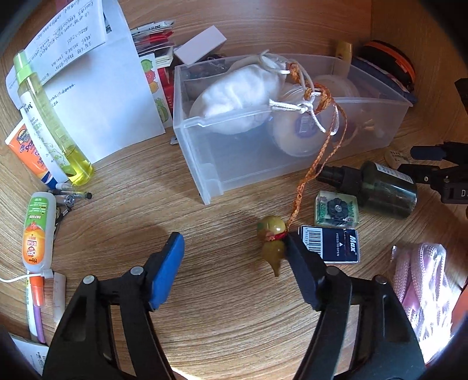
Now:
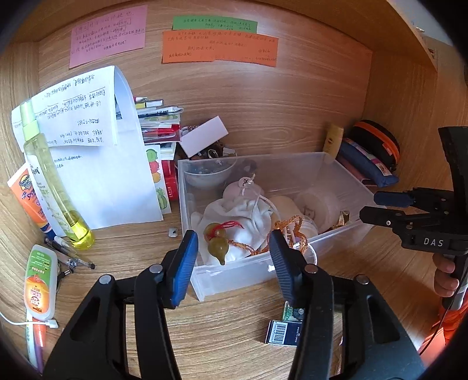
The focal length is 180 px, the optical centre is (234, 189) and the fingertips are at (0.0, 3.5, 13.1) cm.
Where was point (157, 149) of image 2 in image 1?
[152, 58]
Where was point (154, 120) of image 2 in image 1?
[145, 31]
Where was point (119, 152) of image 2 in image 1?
[111, 62]
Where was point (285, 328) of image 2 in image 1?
[320, 237]
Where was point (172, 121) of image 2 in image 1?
[163, 28]
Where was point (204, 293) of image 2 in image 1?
[211, 194]
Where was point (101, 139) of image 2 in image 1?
[90, 42]
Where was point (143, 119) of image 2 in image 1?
[135, 34]
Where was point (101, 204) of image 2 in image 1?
[98, 130]
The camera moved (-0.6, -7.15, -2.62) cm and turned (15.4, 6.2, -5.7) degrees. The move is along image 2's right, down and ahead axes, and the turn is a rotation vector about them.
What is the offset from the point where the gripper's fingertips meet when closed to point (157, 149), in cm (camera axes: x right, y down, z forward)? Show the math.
Same point in image 1: (152, 58)
Lens distortion: too large to triangulate
Depth by eye ~ 21.1 cm
Right of the camera ~ -9.8 cm
Down from the camera ~ -5.1 cm
Offset = (right, down, depth) - fingertips = (-9.8, -5.1, 21.1) - (0.0, 3.5, 13.1) = (-9.8, -8.6, 8.0) cm
Between the fingers? no
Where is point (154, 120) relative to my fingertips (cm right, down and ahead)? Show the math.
Same point in image 1: (145, 31)
Lens distortion: too large to triangulate
Depth by eye ~ 18.9 cm
Right of the camera ~ -9.5 cm
Down from the camera ~ -8.2 cm
Offset = (right, down, depth) - fingertips = (-9.5, -8.2, 18.9) - (0.0, 3.5, 13.1) = (-9.5, -11.7, 5.8) cm
Between the fingers? no
